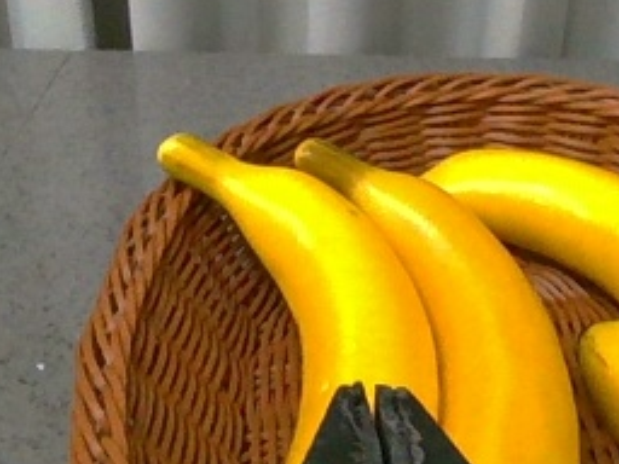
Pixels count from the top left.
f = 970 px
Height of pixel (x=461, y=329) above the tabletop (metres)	0.051
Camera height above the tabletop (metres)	0.236
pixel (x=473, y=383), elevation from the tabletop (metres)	0.051
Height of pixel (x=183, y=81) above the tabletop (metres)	0.000
